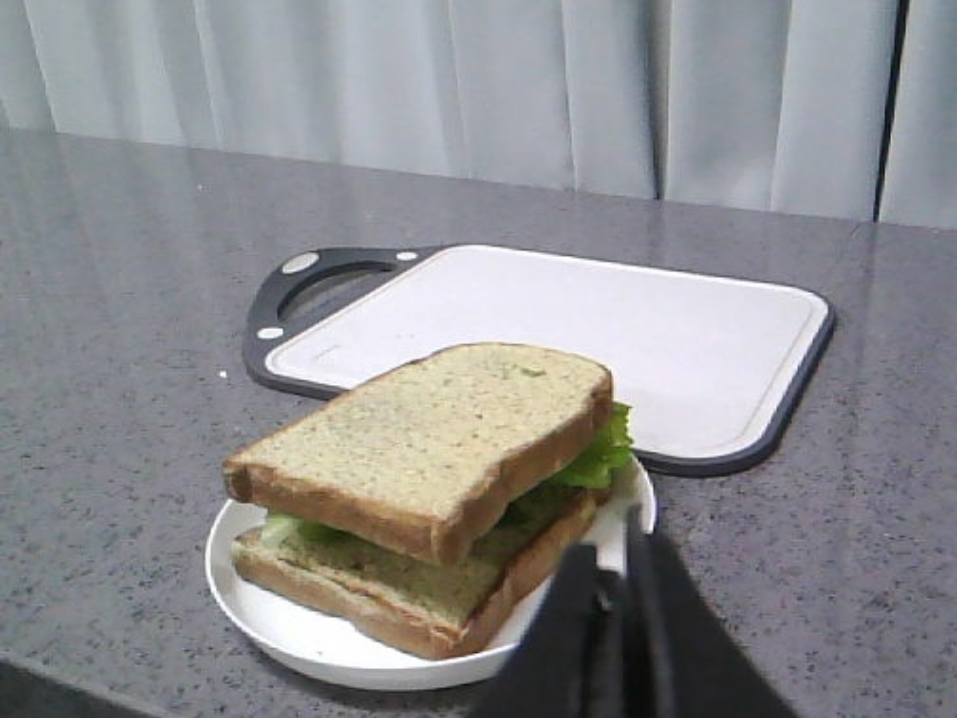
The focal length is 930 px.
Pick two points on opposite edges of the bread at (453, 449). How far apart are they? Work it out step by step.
Physical size ≈ 13.7 cm
Endpoints: (320, 522), (605, 367)
Apparent size = √((605 - 320)² + (522 - 367)²) = 324 px
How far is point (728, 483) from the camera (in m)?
0.446
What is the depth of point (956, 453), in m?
0.467
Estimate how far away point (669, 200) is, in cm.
85.5
